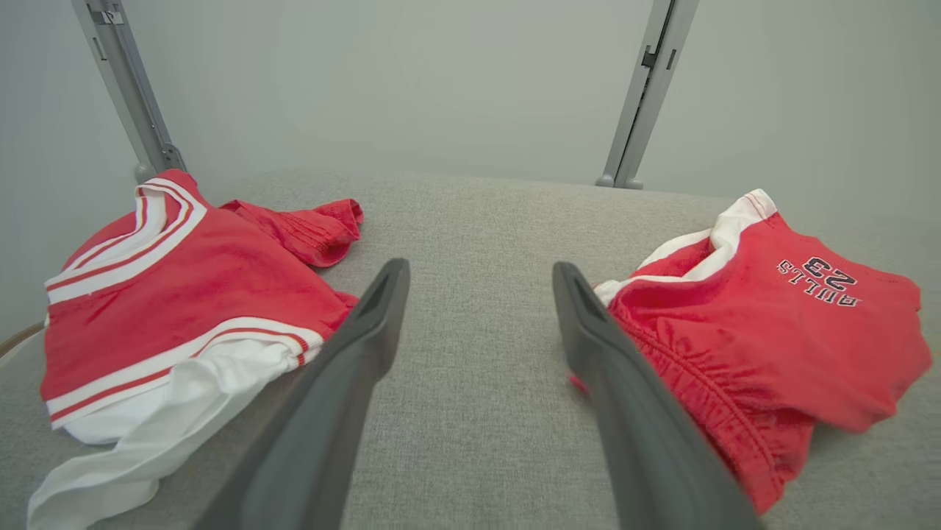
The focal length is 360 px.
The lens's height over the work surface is 191 mm.
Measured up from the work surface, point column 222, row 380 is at 72 mm.
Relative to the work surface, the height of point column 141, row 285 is 30 mm.
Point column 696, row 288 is 54 mm above the work surface.
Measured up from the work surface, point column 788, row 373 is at 60 mm.
